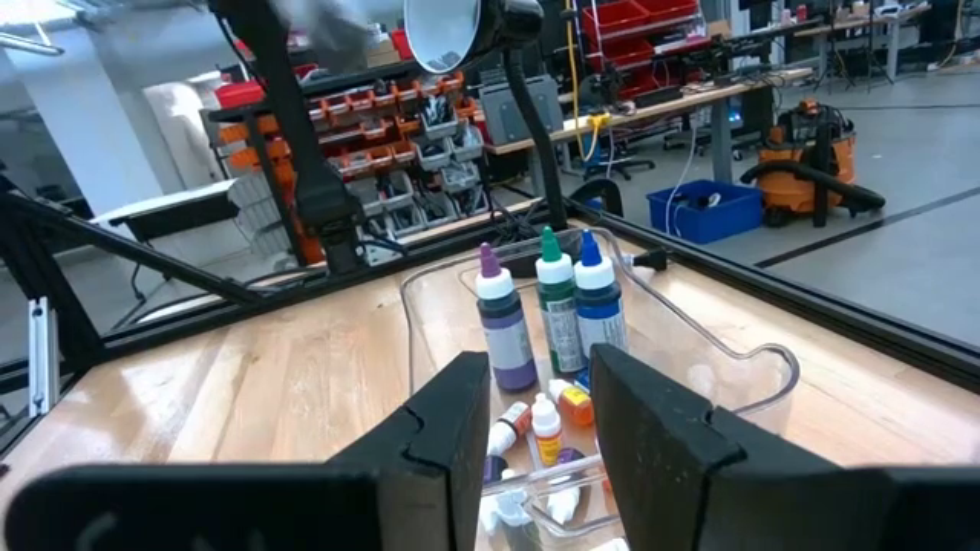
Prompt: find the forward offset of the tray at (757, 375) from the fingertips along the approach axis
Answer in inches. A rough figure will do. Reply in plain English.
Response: Looking down the gripper's axis, the fingertips are behind the tray at (757, 375) by 8 in.

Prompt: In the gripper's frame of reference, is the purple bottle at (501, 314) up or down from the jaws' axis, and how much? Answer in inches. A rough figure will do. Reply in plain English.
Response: The TCP, moving up or down in the gripper's own frame to center on the purple bottle at (501, 314), needs to go 4 in down.

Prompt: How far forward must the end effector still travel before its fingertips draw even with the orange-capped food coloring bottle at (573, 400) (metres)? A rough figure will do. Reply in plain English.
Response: The forward offset of the orange-capped food coloring bottle at (573, 400) from the gripper's fingertips along the approach axis is 0.19 m.

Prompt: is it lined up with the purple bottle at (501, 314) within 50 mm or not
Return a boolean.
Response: false

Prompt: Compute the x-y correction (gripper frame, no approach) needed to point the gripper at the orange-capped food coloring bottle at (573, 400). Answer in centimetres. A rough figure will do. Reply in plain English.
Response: The sideways and vertical offset from the gripper's axis to the orange-capped food coloring bottle at (573, 400) is 4 cm to the right and 14 cm down.

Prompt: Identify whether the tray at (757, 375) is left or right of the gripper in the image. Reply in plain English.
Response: The tray at (757, 375) is positioned to the gripper's right.

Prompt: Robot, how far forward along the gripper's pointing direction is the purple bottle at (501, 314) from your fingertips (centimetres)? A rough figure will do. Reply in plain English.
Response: Along the tool axis, the purple bottle at (501, 314) sits beyond the tool tip by 23 cm.

